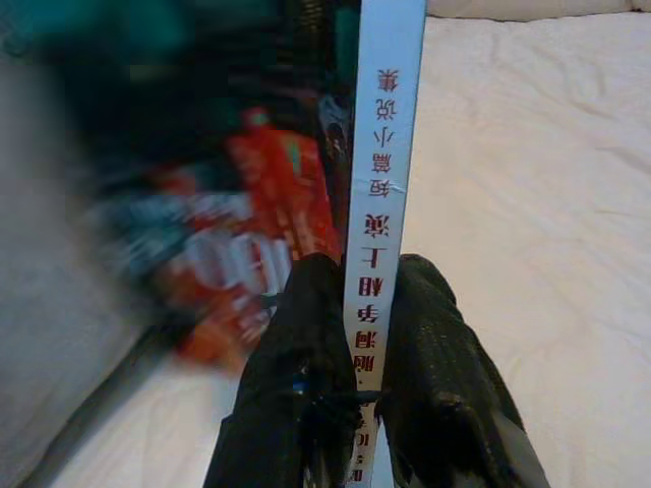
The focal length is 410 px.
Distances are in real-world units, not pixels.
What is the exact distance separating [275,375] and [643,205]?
0.433 meters

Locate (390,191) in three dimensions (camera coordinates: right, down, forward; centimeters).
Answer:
(1.0, -0.8, 6.6)

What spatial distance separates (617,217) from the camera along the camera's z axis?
1.200 feet

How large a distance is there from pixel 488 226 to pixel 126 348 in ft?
1.006

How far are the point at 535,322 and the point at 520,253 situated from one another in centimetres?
7.2

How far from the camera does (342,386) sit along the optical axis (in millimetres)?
64

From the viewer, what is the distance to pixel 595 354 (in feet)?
0.880

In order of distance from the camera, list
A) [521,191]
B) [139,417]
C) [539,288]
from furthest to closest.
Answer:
[521,191]
[539,288]
[139,417]

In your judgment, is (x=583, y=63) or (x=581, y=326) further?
(x=583, y=63)

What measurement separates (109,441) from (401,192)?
0.259m

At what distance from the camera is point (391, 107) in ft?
0.206

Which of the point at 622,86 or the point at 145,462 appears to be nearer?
the point at 145,462

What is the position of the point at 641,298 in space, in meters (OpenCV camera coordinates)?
(0.230, 0.041, 0.299)

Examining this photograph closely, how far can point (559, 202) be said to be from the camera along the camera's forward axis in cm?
38.7

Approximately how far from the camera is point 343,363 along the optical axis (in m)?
0.066

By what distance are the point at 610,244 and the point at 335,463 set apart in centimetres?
36.5

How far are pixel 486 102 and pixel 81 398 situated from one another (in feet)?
1.824

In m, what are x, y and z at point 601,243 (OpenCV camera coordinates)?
(0.231, 0.002, 0.343)

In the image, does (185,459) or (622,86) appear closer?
(185,459)

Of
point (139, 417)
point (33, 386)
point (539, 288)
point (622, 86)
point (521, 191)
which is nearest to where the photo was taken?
point (33, 386)

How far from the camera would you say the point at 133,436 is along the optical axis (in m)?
0.244

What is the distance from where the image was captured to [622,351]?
26.9cm

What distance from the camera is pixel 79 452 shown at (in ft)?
0.790
